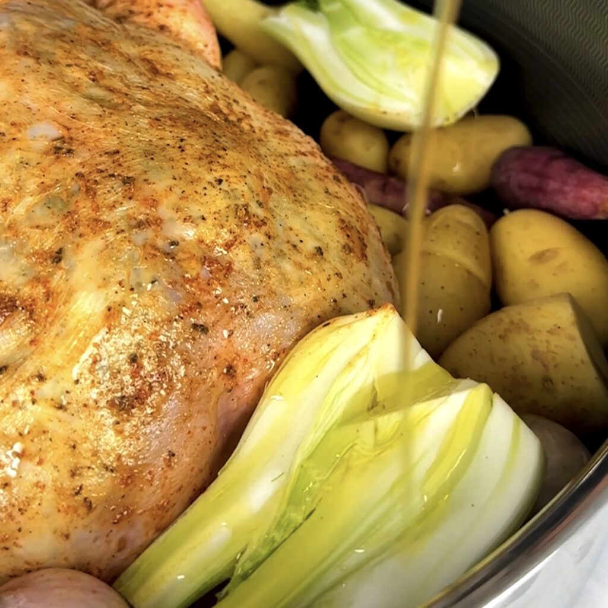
narrower than 70 mm, the yellow potato at <449, 276>?
Yep.

Compute the depth of the yellow potato at <449, 276> in camera coordinates. [millimetres]
~443 mm.

How far off is the purple potato at <398, 192> from whoever took this picture (millimetres)?
~486 mm.

What is the true 3D distance from the purple potato at <398, 192> to the yellow potato at <449, 276> (millimetres)?
~59 mm.

